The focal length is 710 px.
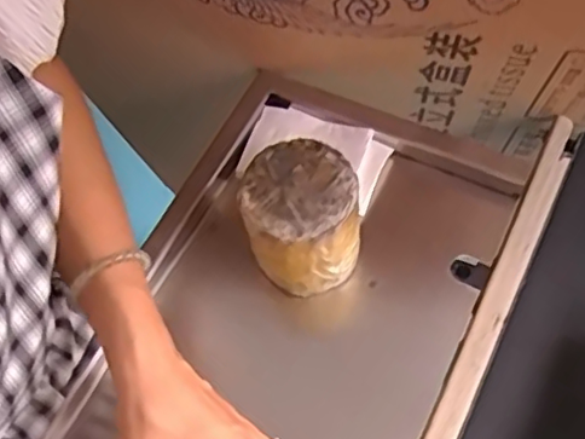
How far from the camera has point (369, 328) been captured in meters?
0.749

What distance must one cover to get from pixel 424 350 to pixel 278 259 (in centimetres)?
28.2

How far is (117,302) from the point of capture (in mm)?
406

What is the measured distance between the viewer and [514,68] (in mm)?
549

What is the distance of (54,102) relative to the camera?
0.349m

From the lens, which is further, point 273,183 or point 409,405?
point 409,405

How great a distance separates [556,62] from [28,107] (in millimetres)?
377

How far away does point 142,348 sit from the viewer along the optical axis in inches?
15.71

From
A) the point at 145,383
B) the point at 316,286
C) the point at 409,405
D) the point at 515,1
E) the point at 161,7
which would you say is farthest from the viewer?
the point at 409,405

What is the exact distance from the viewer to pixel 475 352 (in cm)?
53.0

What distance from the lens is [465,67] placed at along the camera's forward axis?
566 millimetres

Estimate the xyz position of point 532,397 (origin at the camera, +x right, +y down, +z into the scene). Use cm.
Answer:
(18.0, 13.3, 53.3)

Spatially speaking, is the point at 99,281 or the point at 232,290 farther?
the point at 232,290

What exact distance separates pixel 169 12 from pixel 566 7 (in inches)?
13.21

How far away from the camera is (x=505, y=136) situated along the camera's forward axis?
2.222 ft

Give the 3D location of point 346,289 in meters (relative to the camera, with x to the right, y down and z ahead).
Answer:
(0.043, 0.056, 0.573)

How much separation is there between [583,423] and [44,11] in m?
0.441

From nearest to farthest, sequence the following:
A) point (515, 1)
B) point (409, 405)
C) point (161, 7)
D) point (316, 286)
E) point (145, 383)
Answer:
point (145, 383), point (515, 1), point (316, 286), point (161, 7), point (409, 405)

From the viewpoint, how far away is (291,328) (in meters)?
0.774

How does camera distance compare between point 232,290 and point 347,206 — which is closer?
point 347,206

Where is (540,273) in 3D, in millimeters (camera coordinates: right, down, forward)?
(201, 44, 575)

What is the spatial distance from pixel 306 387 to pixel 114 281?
0.409 m

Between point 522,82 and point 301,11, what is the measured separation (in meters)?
0.190
